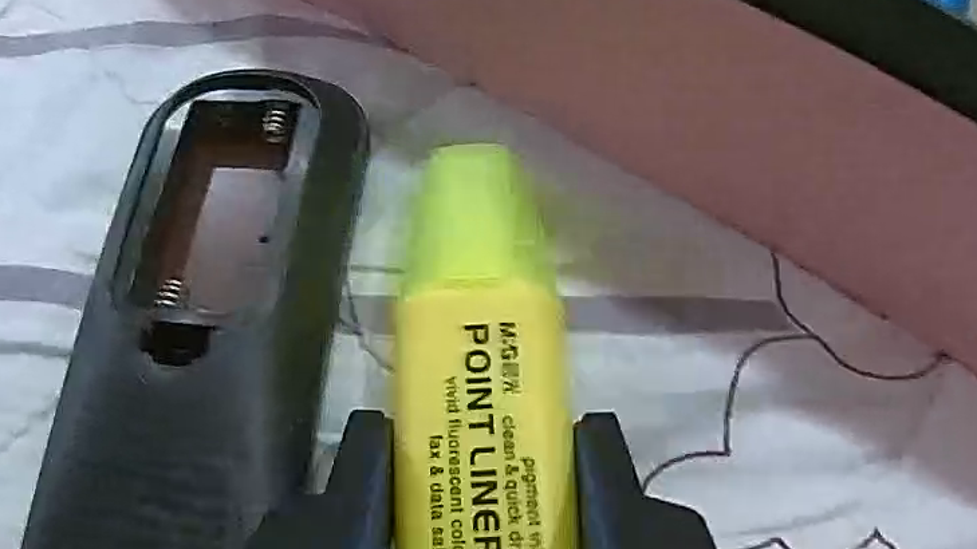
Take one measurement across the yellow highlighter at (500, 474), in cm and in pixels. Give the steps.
True size ~ 2.3 cm
Opposite edges: (395, 479), (571, 472)
Size in pixels = sqrt((571 - 395)**2 + (479 - 472)**2) = 176 px
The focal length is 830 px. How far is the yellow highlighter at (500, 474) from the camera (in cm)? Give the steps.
Depth = focal length * true size / size in pixels = 830 * 2.3 / 176 = 10.8 cm
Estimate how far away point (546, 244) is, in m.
0.13
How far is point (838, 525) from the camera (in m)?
0.11
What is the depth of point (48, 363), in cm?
12.7
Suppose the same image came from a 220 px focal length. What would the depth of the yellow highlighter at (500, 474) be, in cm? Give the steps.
Depth = focal length * true size / size in pixels = 220 * 2.3 / 176 = 2.9 cm
